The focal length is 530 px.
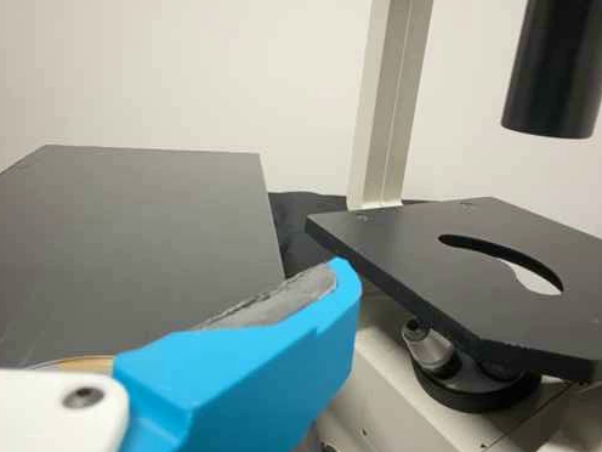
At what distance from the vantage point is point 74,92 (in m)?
0.961

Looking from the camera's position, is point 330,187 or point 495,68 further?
point 330,187

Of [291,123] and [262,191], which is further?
[291,123]

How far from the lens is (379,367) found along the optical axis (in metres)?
0.367

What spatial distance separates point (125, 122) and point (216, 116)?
173 millimetres

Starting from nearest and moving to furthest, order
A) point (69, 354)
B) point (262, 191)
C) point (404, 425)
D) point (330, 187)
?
1. point (69, 354)
2. point (404, 425)
3. point (262, 191)
4. point (330, 187)

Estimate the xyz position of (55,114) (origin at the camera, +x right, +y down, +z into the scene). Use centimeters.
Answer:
(-46.2, -20.9, 97.4)

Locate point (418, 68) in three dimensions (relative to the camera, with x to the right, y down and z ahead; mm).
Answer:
(89, -120, 404)

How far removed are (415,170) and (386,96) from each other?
660 millimetres

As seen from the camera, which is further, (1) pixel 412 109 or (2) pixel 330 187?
(2) pixel 330 187

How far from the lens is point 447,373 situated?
325 mm

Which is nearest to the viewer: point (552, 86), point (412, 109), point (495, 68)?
point (552, 86)

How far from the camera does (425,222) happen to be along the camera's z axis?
0.373 m

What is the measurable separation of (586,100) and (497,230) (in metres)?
0.120

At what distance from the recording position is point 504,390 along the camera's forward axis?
1.031 feet

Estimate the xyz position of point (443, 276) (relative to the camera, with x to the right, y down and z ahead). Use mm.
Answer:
(77, 27, 294)

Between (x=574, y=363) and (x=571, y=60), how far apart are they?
0.147 m

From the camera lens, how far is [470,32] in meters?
0.958

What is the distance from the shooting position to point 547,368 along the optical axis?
23.5 centimetres

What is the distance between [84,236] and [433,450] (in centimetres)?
26.2

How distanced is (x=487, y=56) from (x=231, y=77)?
0.472 metres

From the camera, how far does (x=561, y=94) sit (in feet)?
0.902

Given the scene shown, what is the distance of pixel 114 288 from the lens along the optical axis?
0.298 meters
